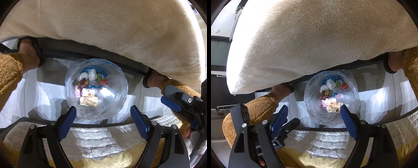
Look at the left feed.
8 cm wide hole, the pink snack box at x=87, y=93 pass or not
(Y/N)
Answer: Y
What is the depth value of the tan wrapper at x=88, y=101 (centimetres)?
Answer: 38.8 cm
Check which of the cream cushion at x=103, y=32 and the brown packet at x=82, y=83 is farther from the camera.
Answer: the brown packet
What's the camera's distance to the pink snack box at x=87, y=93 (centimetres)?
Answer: 39.6 cm
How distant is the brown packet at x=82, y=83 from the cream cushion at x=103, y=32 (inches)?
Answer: 11.8 in
